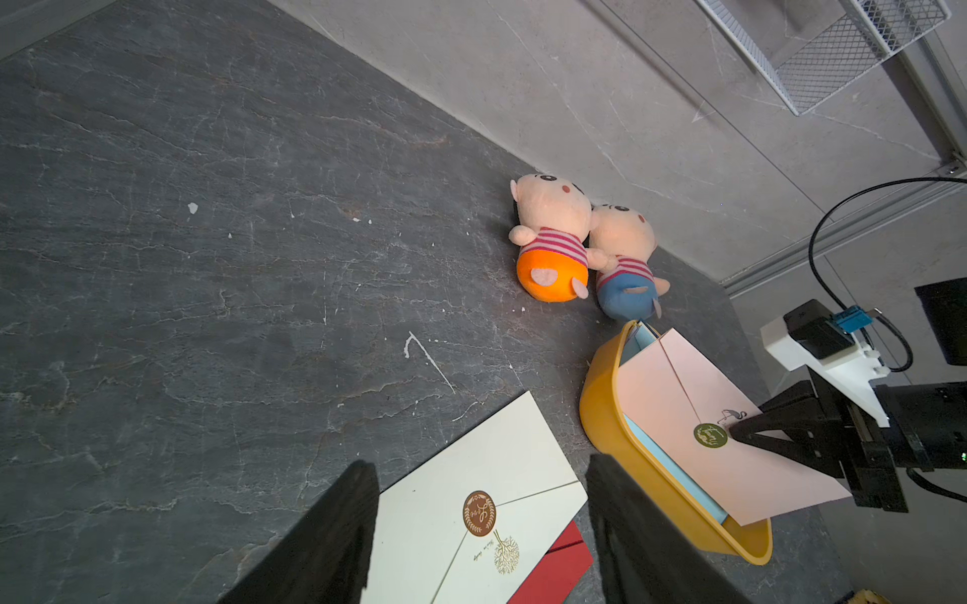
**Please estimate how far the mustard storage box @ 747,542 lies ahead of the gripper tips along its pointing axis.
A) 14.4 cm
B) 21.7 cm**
A

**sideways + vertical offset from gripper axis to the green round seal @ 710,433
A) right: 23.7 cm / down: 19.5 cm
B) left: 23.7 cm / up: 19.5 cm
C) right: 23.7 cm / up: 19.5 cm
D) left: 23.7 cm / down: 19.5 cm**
A

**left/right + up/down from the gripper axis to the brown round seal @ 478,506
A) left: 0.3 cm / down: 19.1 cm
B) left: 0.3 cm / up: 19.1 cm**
A

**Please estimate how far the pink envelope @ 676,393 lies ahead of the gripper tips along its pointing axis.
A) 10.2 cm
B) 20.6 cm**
B

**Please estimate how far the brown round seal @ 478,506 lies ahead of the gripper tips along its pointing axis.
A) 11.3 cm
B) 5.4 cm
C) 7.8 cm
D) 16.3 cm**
A

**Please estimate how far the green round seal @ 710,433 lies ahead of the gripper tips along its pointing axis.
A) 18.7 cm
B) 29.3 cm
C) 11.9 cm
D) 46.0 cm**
A

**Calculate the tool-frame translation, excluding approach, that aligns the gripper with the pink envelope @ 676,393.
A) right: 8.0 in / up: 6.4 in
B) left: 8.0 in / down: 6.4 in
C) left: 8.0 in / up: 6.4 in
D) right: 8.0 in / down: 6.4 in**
D

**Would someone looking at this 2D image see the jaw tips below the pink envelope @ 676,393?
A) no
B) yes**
B

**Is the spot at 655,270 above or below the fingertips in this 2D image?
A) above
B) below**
A

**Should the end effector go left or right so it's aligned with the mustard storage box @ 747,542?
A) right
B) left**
A

